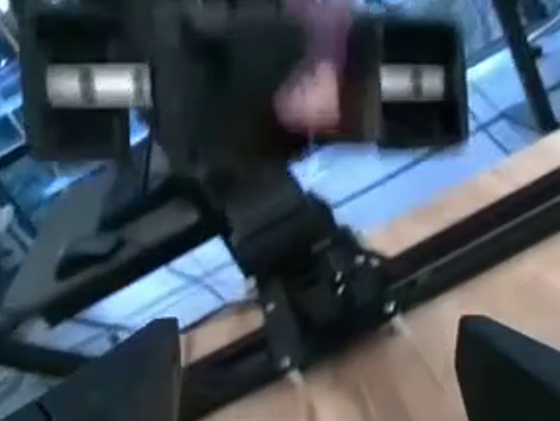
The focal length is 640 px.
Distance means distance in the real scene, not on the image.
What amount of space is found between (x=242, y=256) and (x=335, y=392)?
0.139 metres

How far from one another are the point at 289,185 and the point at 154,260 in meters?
0.421

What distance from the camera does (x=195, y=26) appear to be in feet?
0.735

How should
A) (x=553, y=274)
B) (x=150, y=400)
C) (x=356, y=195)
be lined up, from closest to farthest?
(x=150, y=400)
(x=553, y=274)
(x=356, y=195)

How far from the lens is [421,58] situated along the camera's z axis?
0.833 feet

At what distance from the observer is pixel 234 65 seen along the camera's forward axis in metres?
0.230

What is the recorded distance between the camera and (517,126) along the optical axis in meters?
2.728

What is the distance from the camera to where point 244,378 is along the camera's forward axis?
58.9 centimetres

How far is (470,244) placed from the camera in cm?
61.0

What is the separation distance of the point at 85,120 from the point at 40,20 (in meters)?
0.038

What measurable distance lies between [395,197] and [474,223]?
213.9 cm

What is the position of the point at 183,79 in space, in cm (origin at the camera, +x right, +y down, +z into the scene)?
(-3.4, -4.6, 22.8)

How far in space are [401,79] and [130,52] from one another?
10.6 centimetres

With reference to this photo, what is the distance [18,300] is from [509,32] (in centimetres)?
209.9

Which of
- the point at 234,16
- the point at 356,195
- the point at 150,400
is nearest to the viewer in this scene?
the point at 150,400

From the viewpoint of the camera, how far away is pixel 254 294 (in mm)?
737

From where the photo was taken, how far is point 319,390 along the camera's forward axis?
0.549m

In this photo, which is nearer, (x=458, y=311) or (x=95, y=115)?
(x=95, y=115)

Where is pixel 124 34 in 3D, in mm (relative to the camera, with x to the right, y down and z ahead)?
(-57, -64, 234)

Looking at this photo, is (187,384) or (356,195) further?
(356,195)

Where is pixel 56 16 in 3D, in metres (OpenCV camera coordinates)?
(-0.080, -0.069, 0.227)

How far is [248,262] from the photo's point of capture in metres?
0.555

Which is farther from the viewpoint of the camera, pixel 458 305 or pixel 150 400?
pixel 458 305
